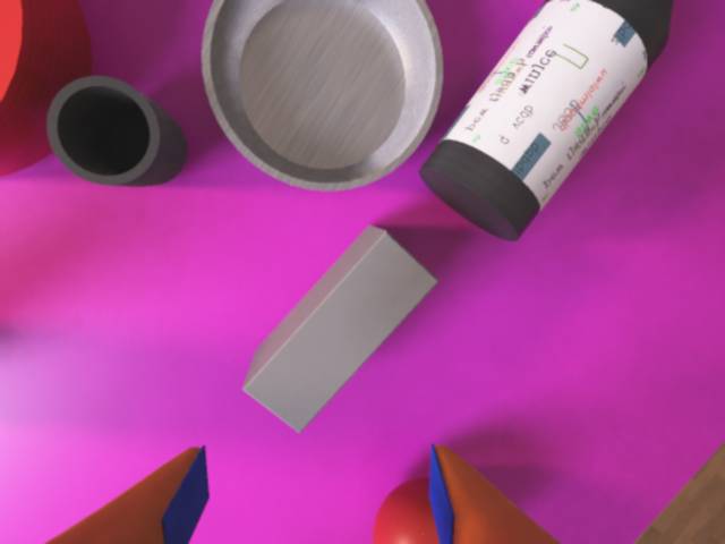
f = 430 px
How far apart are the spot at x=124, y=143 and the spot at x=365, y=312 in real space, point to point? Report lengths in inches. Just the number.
5
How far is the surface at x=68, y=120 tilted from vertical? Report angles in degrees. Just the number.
0
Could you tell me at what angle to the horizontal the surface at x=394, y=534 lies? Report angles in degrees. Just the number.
65
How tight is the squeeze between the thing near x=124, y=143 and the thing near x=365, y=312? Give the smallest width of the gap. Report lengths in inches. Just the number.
3
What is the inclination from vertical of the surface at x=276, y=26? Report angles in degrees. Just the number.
90
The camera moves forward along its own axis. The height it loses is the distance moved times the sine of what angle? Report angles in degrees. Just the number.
78
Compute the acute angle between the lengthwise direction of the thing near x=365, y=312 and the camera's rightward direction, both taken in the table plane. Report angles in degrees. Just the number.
47
